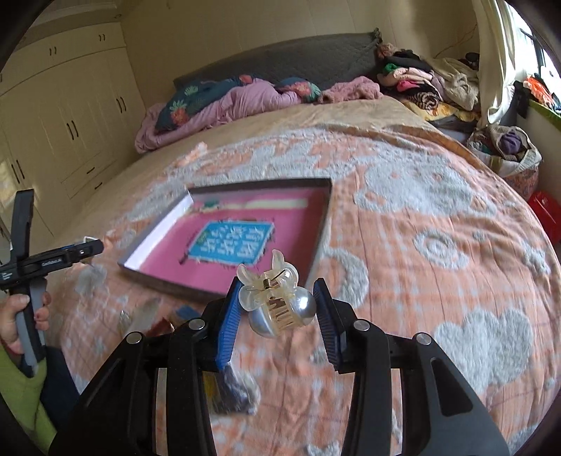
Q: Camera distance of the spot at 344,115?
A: 834 mm
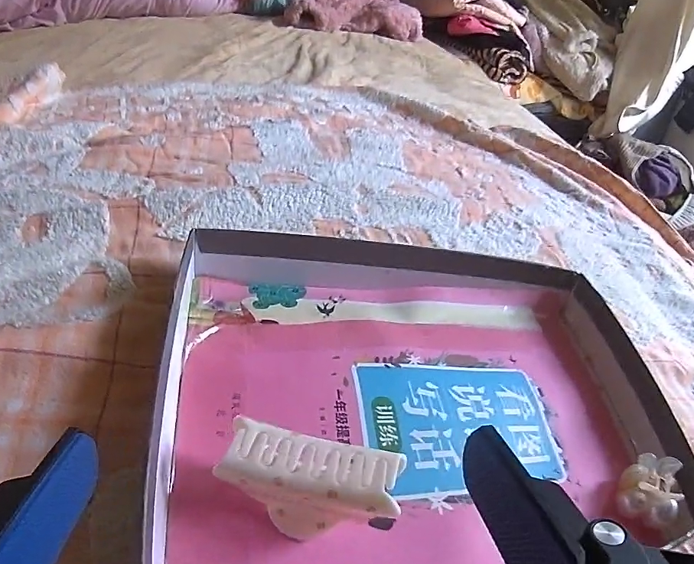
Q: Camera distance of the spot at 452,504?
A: 209 mm
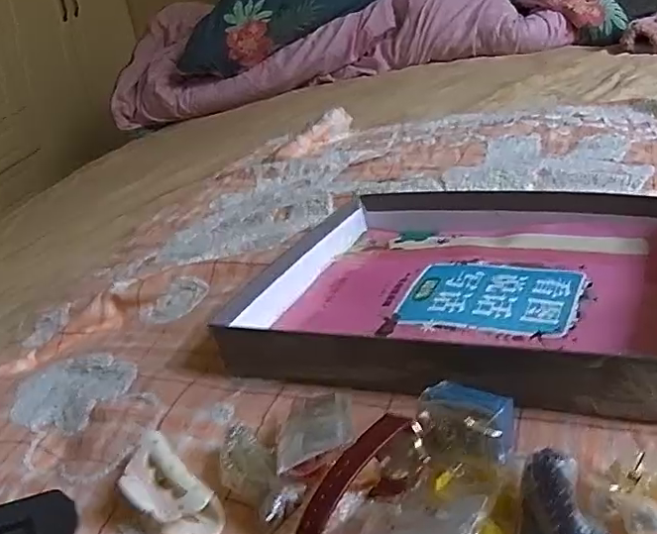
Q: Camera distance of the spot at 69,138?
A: 2621 mm
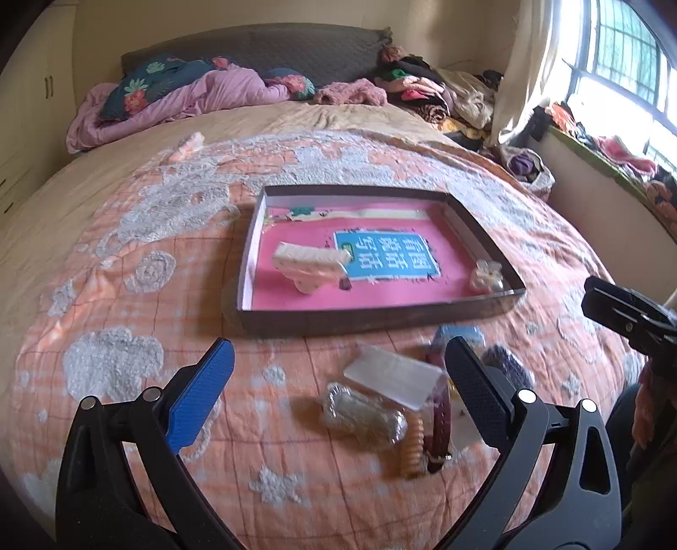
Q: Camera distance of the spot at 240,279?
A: 223 mm
